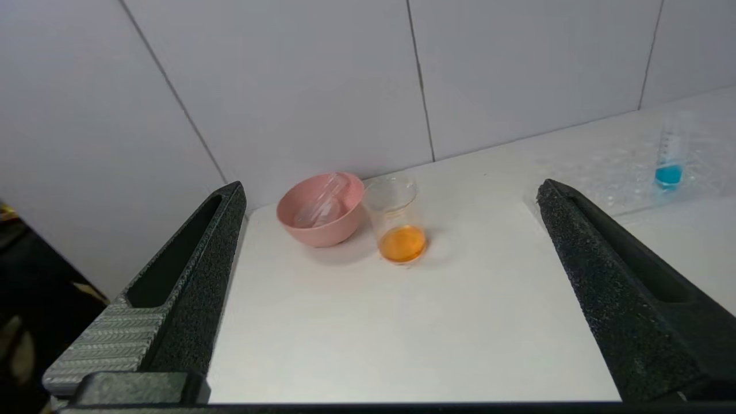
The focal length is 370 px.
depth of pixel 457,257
around 21.0 in
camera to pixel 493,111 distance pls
around 26.9 in
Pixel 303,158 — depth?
around 27.9 in
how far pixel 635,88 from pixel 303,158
around 24.6 in
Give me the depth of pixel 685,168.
around 21.2 in
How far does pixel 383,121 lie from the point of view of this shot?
around 26.6 in
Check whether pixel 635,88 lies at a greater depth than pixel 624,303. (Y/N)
Y
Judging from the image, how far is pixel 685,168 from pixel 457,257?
around 14.2 in
